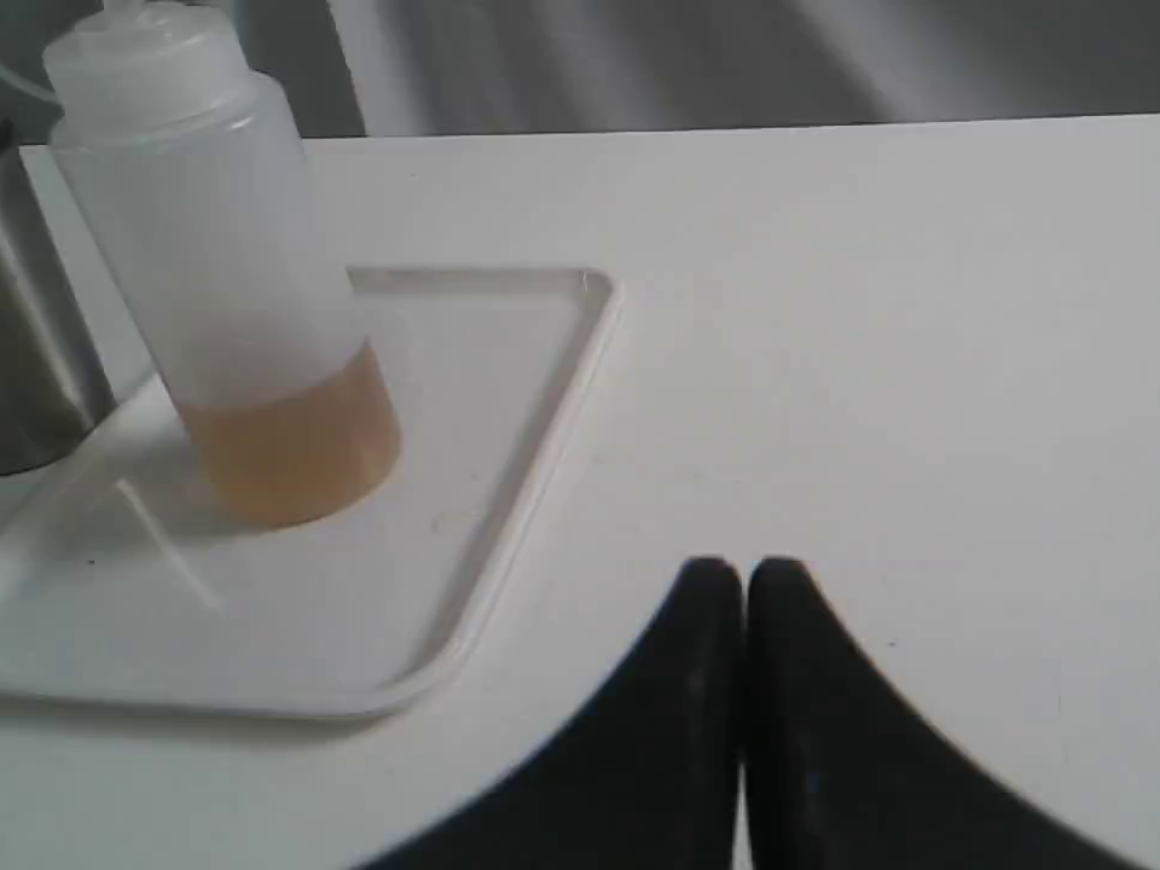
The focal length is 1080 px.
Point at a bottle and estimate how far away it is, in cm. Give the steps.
Location: (177, 146)
Endpoints: (126, 301), (313, 211)
Apparent size = sqrt((313 - 126)^2 + (301 - 211)^2) = 208 px
Physical size: about 6.2 cm
Distance from the camera = focal length * physical size / apparent size = 1080 * 6.2 / 208 = 32.2 cm
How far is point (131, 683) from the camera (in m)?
0.336
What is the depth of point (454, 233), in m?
0.568
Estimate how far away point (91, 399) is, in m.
0.431
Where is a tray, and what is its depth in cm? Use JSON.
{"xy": [138, 605], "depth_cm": 36.2}
